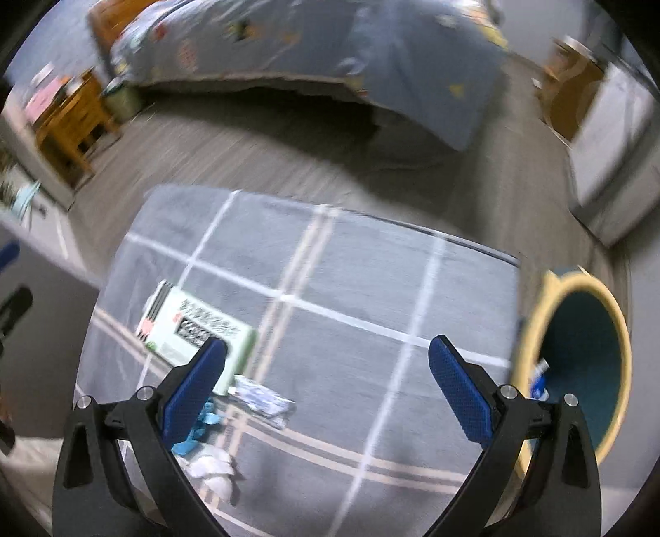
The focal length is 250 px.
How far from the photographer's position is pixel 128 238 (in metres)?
0.287

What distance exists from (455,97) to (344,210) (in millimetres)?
328

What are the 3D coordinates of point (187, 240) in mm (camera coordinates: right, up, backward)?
(-172, 37, -279)

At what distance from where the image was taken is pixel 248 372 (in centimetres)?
21.6

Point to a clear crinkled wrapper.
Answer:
(264, 399)

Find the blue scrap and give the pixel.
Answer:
[199,429]

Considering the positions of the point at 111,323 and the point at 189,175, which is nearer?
the point at 111,323

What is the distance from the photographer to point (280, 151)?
0.657 m

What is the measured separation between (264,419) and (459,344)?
19.3cm

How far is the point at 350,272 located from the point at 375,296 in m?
0.034

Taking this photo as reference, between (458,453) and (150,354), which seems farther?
(150,354)

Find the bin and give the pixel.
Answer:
(577, 364)

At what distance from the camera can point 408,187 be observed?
577 millimetres

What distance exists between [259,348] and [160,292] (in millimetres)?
128

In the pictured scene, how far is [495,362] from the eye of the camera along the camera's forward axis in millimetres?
193

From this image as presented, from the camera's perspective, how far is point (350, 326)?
227 mm

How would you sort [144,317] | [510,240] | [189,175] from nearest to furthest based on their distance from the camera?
[144,317] < [510,240] < [189,175]

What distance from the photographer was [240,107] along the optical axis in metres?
0.793

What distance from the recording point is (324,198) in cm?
57.5

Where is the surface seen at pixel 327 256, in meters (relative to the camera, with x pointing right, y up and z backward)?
(0.001, 0.015, -0.256)
